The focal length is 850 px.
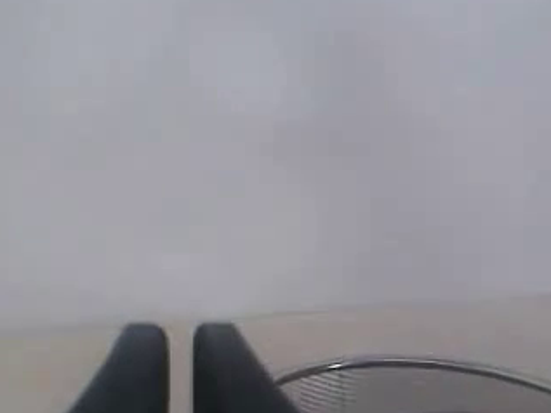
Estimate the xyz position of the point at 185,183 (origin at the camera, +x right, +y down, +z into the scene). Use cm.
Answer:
(-7.1, -1.9, 67.3)

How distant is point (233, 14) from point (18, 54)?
0.545ft

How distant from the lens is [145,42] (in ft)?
2.100

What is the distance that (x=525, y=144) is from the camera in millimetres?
697

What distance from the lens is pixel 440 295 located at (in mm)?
731

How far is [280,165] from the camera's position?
67.9 cm

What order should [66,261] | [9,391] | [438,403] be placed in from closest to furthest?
[438,403]
[9,391]
[66,261]

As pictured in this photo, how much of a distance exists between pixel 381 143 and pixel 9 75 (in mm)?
293

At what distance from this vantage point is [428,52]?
666 mm

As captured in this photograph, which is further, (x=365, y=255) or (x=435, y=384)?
(x=365, y=255)

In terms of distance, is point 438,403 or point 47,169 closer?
point 438,403

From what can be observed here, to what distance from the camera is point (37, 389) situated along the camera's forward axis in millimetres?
591

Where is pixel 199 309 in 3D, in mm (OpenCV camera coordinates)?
(-63, 86, 707)

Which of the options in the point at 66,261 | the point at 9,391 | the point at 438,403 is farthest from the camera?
the point at 66,261

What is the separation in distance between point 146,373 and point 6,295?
2.042 ft

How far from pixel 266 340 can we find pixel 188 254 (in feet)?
0.315

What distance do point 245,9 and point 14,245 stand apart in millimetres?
261

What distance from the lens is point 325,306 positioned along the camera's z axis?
0.721 meters

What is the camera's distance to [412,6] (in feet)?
2.149

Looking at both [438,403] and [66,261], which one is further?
[66,261]

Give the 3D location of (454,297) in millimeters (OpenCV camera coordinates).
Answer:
(147, 75, 733)

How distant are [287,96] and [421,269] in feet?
0.606

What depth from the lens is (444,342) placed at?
0.659 m
